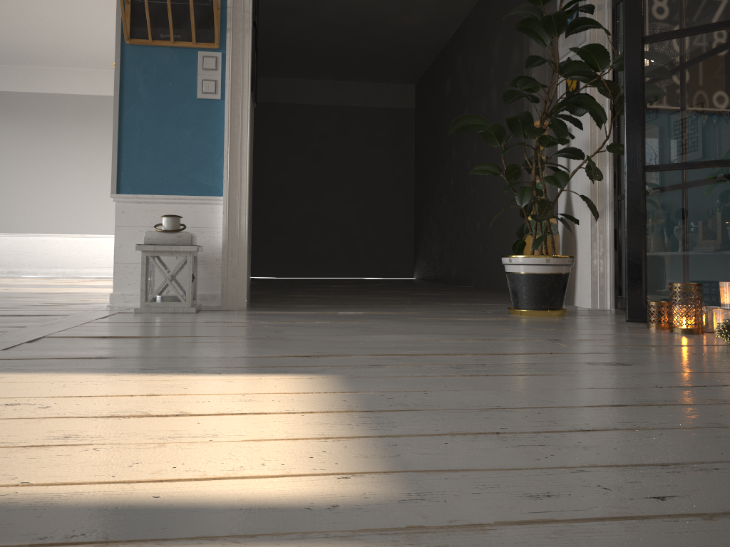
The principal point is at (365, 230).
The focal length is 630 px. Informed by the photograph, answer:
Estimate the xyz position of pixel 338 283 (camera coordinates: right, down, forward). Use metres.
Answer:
(-0.30, 0.61, 7.30)

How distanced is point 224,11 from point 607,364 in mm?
2770

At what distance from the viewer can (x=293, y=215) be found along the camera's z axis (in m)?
9.43

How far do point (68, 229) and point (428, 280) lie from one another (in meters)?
5.15

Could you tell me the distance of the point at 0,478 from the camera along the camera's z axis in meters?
0.73

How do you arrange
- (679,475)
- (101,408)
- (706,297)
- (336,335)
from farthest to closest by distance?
1. (706,297)
2. (336,335)
3. (101,408)
4. (679,475)

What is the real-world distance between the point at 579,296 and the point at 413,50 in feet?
17.3

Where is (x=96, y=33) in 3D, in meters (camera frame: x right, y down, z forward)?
(-3.27, -2.40, 7.67)

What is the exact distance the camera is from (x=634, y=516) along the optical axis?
25.3 inches

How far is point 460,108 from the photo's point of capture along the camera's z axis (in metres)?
7.22

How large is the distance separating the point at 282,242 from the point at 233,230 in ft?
19.8

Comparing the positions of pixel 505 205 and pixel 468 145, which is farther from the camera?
pixel 468 145

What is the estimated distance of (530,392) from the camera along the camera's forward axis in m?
1.26

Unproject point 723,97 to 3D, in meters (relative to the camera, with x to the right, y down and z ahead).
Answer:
(1.42, -0.53, 2.50)

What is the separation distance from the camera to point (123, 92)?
3.36m

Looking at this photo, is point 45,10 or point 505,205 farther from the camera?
point 45,10

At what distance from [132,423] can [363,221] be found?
28.2 feet

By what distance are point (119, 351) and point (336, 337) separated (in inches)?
27.3

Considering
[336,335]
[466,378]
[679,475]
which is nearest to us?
[679,475]

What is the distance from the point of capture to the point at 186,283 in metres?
3.06

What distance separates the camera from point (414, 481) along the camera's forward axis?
2.41 ft

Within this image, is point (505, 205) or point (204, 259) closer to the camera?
point (204, 259)

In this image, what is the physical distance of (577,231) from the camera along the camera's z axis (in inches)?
150
